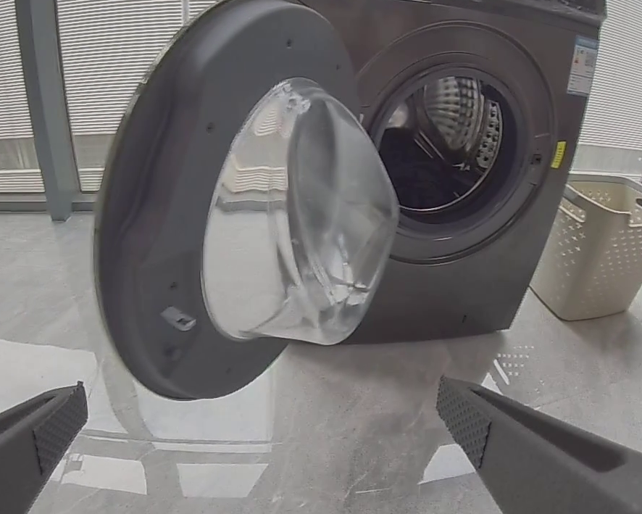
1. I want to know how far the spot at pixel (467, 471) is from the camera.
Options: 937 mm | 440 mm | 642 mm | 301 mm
642 mm
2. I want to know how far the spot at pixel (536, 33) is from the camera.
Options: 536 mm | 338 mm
536 mm
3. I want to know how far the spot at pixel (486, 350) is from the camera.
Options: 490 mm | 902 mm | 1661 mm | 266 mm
902 mm
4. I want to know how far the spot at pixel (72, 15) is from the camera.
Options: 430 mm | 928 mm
928 mm
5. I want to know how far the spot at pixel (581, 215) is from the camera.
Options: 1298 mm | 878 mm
878 mm
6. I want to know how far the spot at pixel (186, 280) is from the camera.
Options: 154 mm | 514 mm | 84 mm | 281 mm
281 mm
